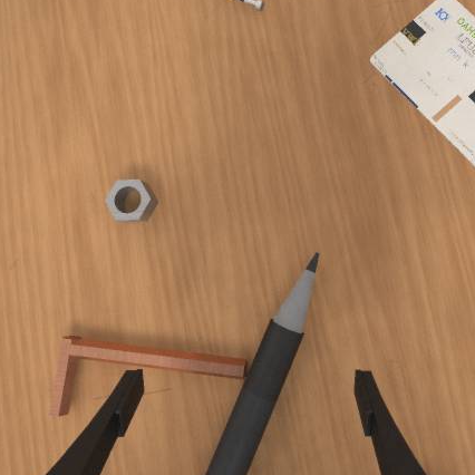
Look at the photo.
<question>in the cam frame, jaws up or down toward the marker at (x=255, y=403)</question>
<answer>Looks like down.</answer>
<question>Please report the left/right offset of the nut at (x=123, y=193) from the gripper. No need to be exact.</question>
<answer>Estimate: 64 mm left.</answer>
<question>What distance is the hex key at (x=133, y=357) from the robot's fingertips? No need to be exact.</question>
<answer>About 63 mm straight-line.</answer>
<question>The bolt at (x=248, y=0): nearer than 300 mm to the end effector's fingertips?</question>
<answer>Yes</answer>
